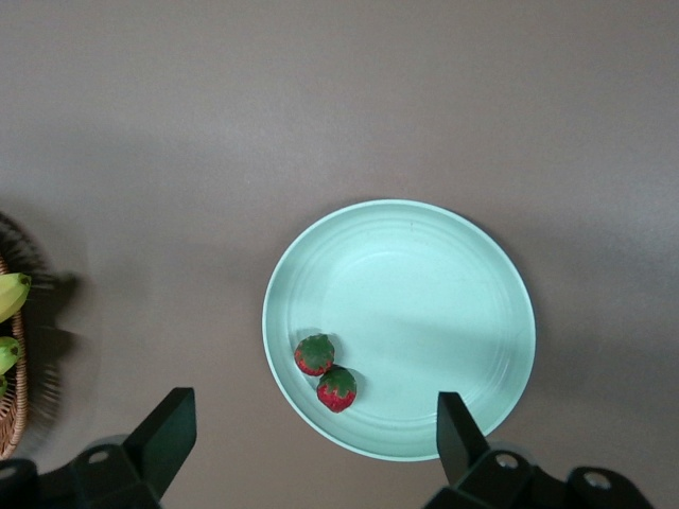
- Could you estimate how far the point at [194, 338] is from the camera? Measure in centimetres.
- 36.8 cm.
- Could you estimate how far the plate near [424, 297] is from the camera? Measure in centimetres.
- 31.1 cm.
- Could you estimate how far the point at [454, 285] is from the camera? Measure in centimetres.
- 30.4 cm.
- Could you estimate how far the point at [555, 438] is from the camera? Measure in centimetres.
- 31.1 cm.
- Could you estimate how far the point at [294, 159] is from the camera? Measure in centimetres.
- 32.2 cm.
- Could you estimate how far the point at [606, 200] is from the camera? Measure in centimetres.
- 27.9 cm.
